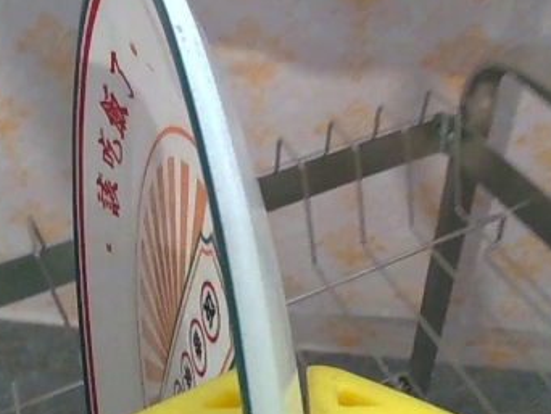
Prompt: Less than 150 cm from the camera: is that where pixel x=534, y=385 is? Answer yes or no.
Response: yes

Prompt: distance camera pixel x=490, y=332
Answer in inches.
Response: 23.4 in

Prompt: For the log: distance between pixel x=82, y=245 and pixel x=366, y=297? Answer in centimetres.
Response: 41.7 cm

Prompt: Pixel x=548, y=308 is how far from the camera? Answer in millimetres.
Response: 558 mm

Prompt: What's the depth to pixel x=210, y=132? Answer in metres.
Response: 0.066 m

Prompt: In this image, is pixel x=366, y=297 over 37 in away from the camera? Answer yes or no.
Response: no

